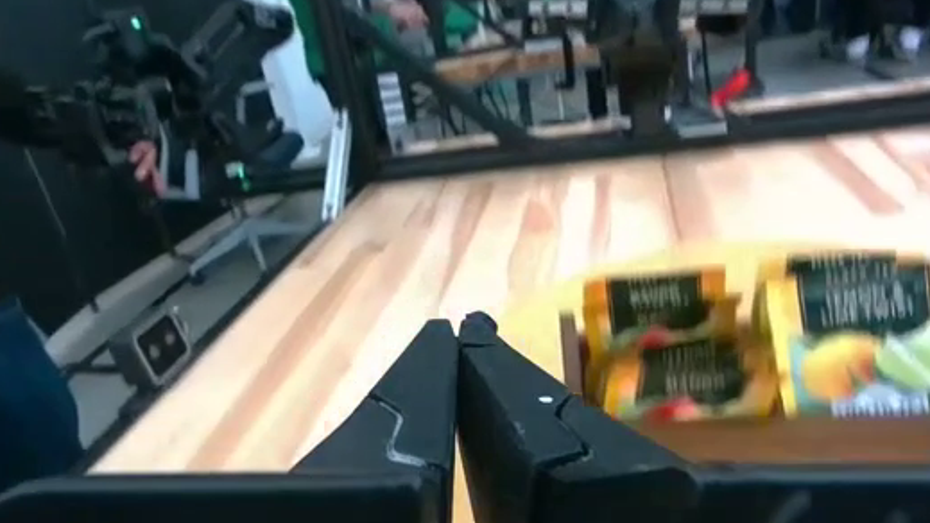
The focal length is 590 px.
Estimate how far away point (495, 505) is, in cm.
7.6
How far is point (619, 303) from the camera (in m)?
0.282
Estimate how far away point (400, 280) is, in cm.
52.8
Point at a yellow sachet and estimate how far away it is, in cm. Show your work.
Pixel: (873, 334)
Edges: (868, 271), (876, 414)
Apparent span = sqrt((876 - 868)^2 + (414 - 271)^2) = 143 px
Real span ≈ 5.5 cm
Distance = focal length * real span / apparent span = 590 * 5.5 / 143 = 22.7 cm
